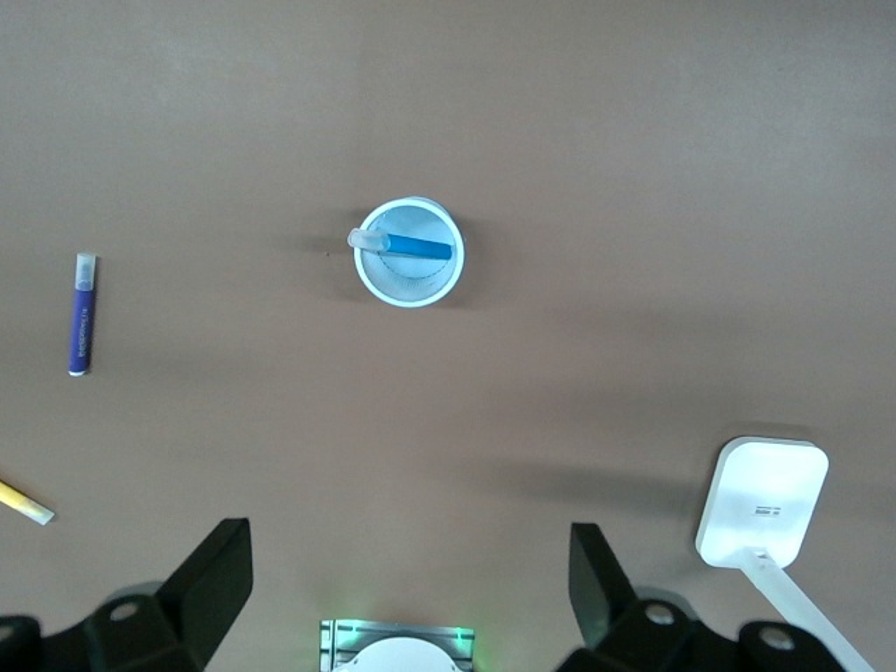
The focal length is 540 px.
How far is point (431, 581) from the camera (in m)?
0.662
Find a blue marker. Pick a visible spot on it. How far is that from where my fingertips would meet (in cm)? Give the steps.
Where the fingertips would meet: pixel (415, 535), depth ≈ 16.4 cm
Blue marker: pixel (86, 269), depth ≈ 53.7 cm
Forward = object depth − fingertip depth = 53.7 − 16.4 = 37.3 cm
Right of the fingertips ≈ -35.5 cm
Down from the fingertips ≈ -12.9 cm
Total distance = √(forward² + right² + down²) = √(37.3² + (-35.5)² + (-12.9)²) = 53.1 cm
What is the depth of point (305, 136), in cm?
50.9
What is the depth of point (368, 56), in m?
0.489
